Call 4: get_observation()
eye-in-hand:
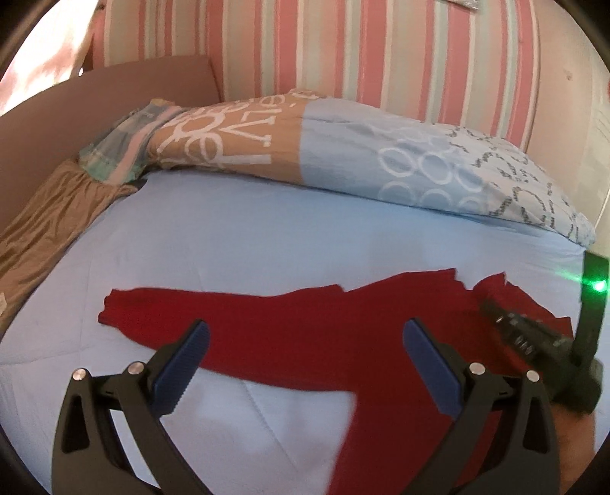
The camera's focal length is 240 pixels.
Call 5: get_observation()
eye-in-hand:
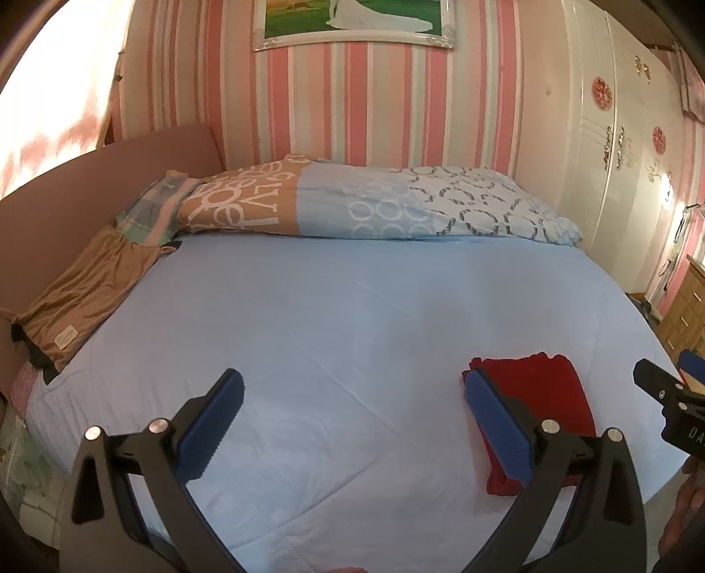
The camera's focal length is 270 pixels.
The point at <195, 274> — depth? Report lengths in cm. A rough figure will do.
78 centimetres

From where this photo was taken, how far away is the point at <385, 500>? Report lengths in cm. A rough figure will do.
29 centimetres

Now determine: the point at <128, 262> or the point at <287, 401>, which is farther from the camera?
the point at <128, 262>

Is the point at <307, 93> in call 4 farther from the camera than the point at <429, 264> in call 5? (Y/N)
Y

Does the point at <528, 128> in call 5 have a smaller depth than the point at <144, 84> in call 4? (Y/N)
N

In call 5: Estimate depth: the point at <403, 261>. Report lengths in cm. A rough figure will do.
83 centimetres

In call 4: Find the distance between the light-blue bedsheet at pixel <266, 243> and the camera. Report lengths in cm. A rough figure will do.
41 centimetres

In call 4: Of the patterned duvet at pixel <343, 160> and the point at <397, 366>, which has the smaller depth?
the point at <397, 366>

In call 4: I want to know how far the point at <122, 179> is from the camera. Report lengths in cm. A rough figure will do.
62 centimetres

